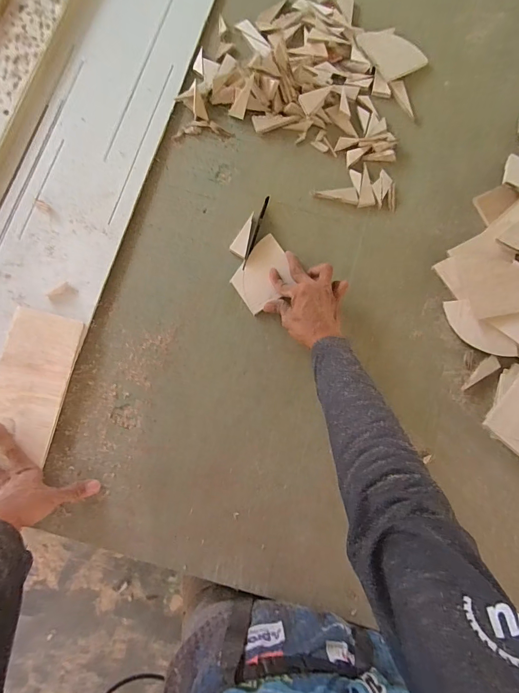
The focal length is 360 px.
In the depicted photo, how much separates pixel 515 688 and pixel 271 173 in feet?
2.130

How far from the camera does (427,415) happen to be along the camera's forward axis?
0.571 m

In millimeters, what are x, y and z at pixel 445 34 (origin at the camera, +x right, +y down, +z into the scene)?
(351, -589, 679)

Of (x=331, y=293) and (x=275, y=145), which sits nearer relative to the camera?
(x=331, y=293)

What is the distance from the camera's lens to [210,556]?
520 mm

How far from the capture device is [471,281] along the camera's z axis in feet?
1.888

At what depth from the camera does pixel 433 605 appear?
0.244 meters

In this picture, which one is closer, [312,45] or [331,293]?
[331,293]

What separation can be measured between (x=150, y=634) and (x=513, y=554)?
1.168 m

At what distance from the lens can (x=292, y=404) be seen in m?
0.563

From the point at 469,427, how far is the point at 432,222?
13.79 inches

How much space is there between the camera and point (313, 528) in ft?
1.778

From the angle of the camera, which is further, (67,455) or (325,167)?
(325,167)

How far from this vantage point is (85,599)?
1.174 m

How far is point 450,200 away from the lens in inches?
24.79

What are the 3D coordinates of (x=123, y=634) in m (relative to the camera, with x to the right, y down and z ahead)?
(-0.446, 0.941, 1.179)

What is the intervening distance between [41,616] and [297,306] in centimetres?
134.8

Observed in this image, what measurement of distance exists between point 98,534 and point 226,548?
18.6 cm

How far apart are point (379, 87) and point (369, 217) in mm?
243

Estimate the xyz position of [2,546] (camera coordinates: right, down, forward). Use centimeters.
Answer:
(-27.4, 21.3, 38.3)

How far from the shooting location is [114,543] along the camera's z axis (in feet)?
1.692
